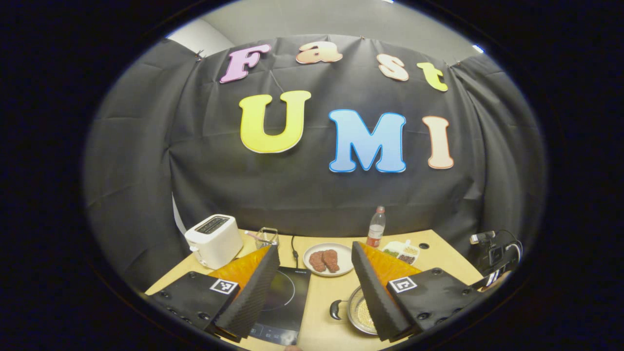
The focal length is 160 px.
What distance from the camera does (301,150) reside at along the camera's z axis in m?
0.63

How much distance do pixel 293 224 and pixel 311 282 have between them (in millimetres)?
349

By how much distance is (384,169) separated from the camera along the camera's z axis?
60.7 cm

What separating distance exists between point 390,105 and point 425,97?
0.25 metres

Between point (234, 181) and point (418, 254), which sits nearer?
point (418, 254)

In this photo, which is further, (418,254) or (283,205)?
(283,205)

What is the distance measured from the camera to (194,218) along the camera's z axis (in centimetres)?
72.0

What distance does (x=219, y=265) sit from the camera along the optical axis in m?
0.41

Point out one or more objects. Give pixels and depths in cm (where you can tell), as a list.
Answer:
- glass cup [265,237]
- pot [358,312]
- white toaster [213,240]: 41.1 cm
- cooktop [285,297]

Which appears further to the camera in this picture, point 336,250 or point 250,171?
point 250,171

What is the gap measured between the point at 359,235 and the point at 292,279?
1.423 ft

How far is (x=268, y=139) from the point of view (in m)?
0.63

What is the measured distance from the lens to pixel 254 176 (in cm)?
68.1

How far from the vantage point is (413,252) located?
0.47 metres

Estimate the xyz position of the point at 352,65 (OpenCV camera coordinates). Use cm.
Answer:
(19.9, -61.7, 54.6)

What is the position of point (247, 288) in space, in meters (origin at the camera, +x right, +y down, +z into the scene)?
(-0.040, 0.079, 0.066)

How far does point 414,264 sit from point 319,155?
64.6 cm

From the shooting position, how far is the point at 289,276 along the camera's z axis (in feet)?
1.28
